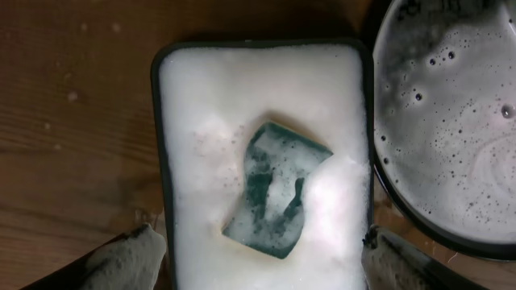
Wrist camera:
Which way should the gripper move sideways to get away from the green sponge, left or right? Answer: left
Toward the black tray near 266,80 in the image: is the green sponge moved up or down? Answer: up
